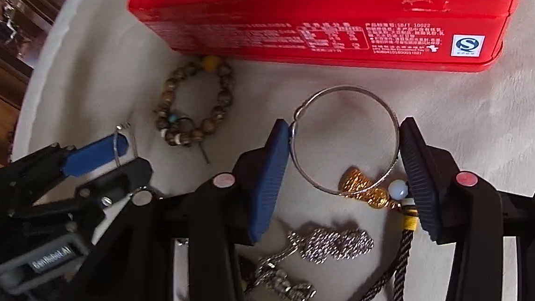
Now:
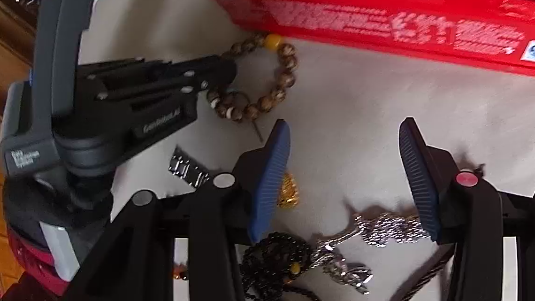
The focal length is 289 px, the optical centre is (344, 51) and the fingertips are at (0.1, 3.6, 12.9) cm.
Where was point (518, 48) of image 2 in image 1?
[442, 44]
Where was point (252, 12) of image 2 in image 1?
[184, 38]
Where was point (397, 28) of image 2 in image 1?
[309, 39]
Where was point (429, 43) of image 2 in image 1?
[346, 50]
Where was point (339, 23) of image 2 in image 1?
[256, 40]
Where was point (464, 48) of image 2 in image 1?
[383, 51]
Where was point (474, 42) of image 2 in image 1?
[391, 44]
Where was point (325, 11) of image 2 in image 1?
[240, 29]
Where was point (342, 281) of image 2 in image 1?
[287, 297]
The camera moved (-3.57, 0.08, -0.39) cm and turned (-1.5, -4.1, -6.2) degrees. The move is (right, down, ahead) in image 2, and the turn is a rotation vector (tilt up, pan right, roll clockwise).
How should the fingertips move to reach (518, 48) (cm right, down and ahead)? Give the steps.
Match in image 1: (442, 44)
Lens distortion: too large to triangulate
Estimated depth ≈ 13.4 cm
Right of the camera ≈ 9.3 cm
Down from the camera ≈ -0.2 cm
Offset = (right, down, depth) − fingertips = (9.3, -0.2, 13.4) − (0.1, 3.6, 12.9) = (9.2, -3.8, 0.5) cm
Would closing now pinch that exact spot? no
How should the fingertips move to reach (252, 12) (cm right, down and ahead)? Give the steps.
Match in image 1: (184, 38)
Lens distortion: too large to triangulate
Estimated depth ≈ 19.7 cm
Right of the camera ≈ -6.5 cm
Down from the camera ≈ -2.7 cm
Offset = (right, down, depth) − fingertips = (-6.5, -2.7, 19.7) − (0.1, 3.6, 12.9) = (-6.6, -6.3, 6.8) cm
Would closing now pinch that exact spot? no
